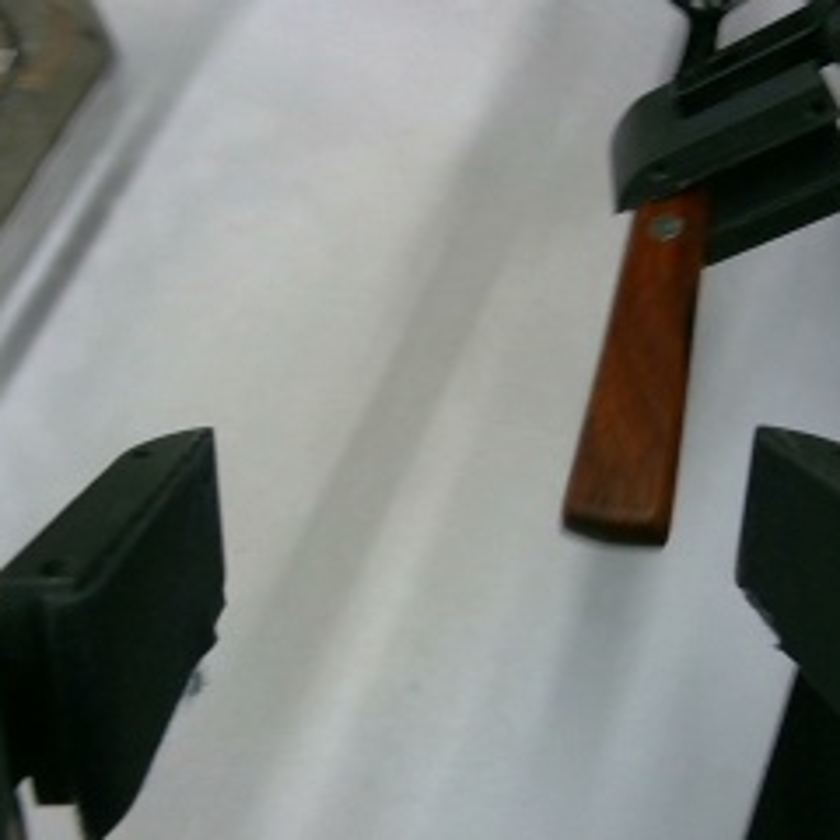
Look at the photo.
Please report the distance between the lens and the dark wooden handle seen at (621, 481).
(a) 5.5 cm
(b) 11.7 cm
b
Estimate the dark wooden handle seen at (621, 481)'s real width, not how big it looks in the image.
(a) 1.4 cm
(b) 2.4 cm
a
